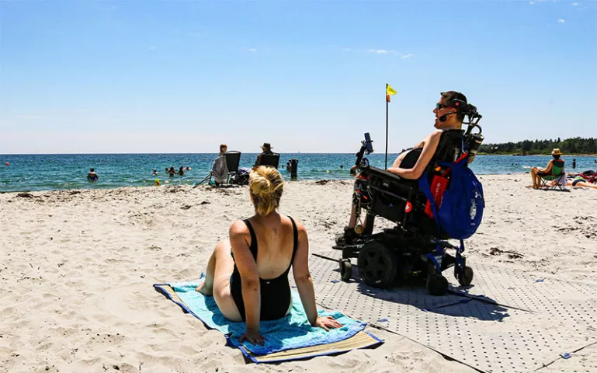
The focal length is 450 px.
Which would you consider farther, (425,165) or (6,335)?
(425,165)

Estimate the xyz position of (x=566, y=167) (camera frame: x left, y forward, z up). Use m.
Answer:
(-24.94, 41.72, 1.77)

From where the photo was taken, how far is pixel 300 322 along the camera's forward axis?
3273 millimetres

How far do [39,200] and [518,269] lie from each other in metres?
9.49

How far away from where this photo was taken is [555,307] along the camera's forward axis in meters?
3.67

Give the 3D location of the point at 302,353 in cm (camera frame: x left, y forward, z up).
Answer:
(-2, 279, -104)

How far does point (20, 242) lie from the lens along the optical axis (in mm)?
5719

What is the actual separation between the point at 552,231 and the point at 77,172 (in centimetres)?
3379

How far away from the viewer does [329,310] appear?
143 inches

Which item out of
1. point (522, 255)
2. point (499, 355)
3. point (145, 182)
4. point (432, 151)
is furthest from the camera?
point (145, 182)

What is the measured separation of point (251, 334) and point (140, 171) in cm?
3518

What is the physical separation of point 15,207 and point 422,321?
816 centimetres

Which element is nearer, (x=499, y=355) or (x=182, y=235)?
(x=499, y=355)

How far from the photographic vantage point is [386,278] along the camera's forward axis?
4.04 m

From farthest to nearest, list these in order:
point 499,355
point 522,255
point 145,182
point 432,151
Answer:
1. point 145,182
2. point 522,255
3. point 432,151
4. point 499,355

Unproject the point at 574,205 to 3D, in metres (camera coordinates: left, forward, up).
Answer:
(-5.91, 9.60, -0.41)

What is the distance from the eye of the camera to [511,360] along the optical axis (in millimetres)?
2684

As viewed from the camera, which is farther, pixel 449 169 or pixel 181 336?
pixel 449 169

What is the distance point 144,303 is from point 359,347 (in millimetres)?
1912

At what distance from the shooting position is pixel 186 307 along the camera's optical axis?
11.8 ft

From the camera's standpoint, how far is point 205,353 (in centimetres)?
278

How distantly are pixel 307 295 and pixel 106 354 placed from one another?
133 centimetres

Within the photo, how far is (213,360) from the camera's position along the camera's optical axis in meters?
2.69
